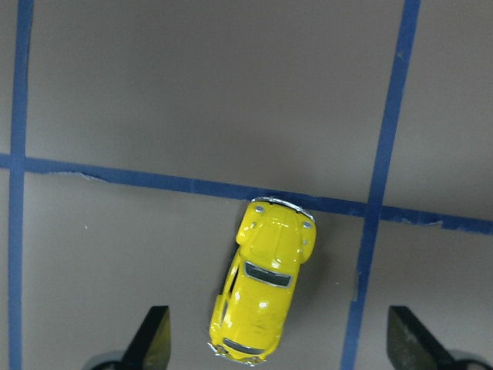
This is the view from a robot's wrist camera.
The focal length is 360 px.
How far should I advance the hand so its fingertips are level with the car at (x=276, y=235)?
Ignoring sideways offset, the car is ahead of the fingertips along the gripper's axis by 47 millimeters.
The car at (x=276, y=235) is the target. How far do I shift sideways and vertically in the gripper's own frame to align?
To line the gripper up with the car at (x=276, y=235) in its own frame, it should move 3 millimeters to the right and 24 millimeters up.
